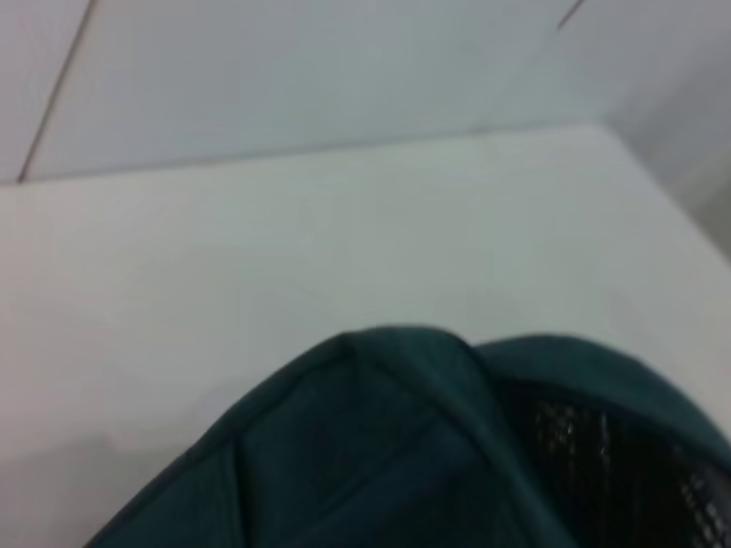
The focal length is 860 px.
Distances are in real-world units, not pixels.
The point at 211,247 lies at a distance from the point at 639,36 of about 457 millimetres.
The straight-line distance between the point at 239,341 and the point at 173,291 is 41 millimetres.
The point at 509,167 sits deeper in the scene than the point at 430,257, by 138 millimetres.
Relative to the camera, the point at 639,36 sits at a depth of 736 millimetres.
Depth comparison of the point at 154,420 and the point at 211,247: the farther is the point at 211,247.
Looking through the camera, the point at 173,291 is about 431 millimetres away.
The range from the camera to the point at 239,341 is 436 millimetres.
